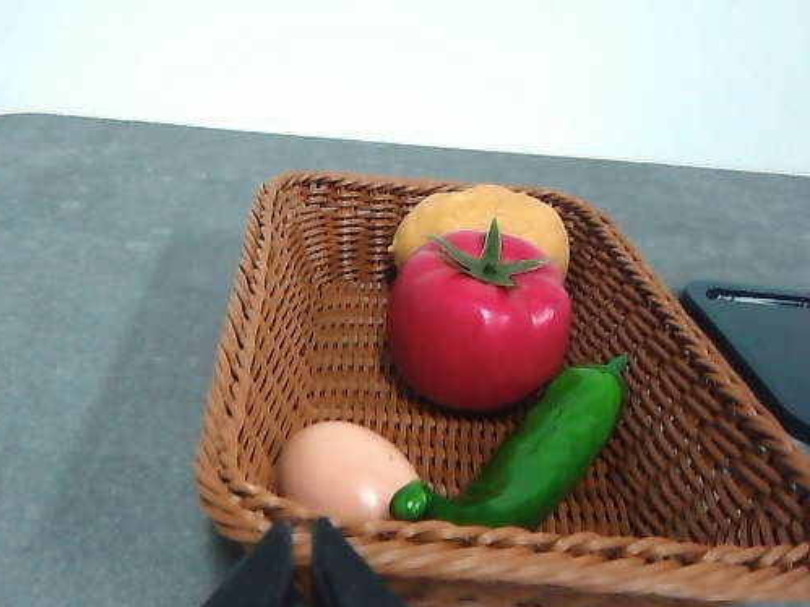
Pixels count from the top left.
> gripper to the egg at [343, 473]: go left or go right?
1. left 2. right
2
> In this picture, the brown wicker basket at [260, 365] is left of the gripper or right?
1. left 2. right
1
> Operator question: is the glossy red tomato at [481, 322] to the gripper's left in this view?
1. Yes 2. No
2
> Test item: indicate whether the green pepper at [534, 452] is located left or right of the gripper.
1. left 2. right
2
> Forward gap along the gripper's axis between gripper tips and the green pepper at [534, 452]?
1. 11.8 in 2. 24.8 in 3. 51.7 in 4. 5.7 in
4
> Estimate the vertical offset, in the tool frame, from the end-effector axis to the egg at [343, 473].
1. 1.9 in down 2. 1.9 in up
1
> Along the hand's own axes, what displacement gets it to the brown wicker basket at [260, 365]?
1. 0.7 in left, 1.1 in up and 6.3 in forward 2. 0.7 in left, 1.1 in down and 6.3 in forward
2
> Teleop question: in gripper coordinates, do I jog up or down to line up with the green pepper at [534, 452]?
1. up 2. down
2
